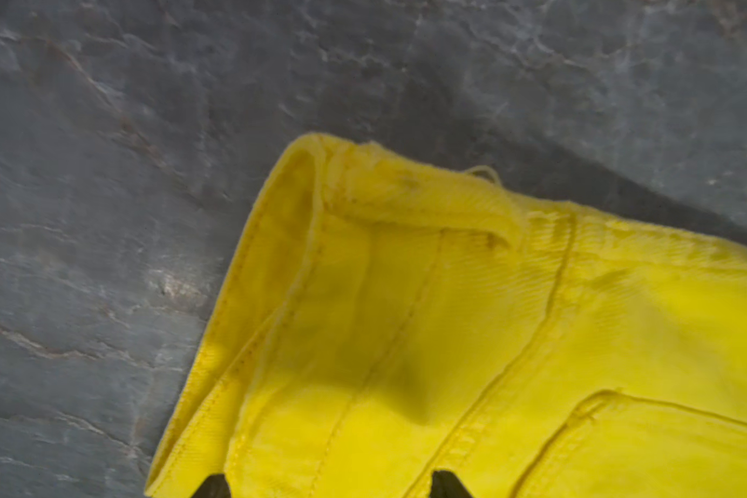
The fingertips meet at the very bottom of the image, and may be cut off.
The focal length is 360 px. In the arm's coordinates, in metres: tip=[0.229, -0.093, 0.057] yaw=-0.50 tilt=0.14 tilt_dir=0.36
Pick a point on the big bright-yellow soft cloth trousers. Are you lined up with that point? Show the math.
Big bright-yellow soft cloth trousers: pixel (578, 356)
Going straight down, the gripper lands at: (312, 412)
Gap right in the image ~ 0.086 m
Gap up in the image ~ 0.021 m
Image right, in the arm's axes = (cos(yaw), sin(yaw)) = (cos(-0.50), sin(-0.50)) = (0.878, -0.479)
Image up, in the arm's axes = (-sin(yaw), cos(yaw)) = (0.479, 0.878)
Move = gap right * image right + gap up * image up = 0.086 * (0.878, -0.479) + 0.021 * (0.479, 0.878) = (0.086, -0.023) m
Goal = tip + move = (0.229, -0.093) + (0.086, -0.023) = (0.315, -0.116) m
Length of the move = sqrt(0.086**2 + (-0.023)**2) = 0.089 m
Lined up (within 0.02 m)? 0.089 >= 0.02, so no
